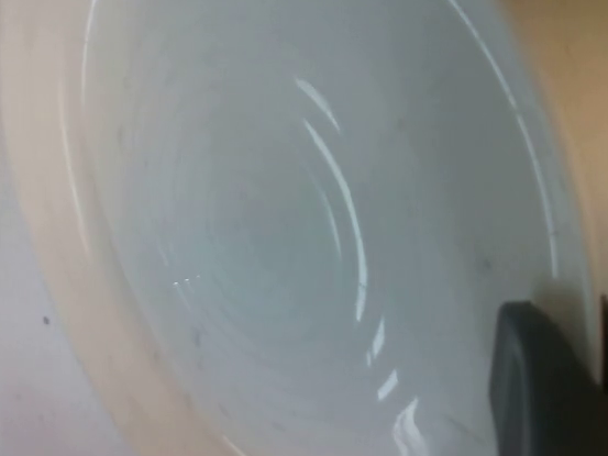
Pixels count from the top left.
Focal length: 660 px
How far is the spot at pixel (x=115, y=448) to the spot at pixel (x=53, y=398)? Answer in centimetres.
About 4.1 centimetres apart.
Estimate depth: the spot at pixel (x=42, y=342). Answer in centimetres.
28.5 centimetres or so.
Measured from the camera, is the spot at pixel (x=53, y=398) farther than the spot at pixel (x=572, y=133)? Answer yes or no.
Yes.
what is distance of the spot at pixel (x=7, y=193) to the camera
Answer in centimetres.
It's about 28.0 centimetres away.
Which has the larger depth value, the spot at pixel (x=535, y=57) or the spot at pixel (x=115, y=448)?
The spot at pixel (x=115, y=448).
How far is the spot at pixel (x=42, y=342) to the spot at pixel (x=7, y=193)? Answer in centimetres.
About 6.4 centimetres, straight-line.
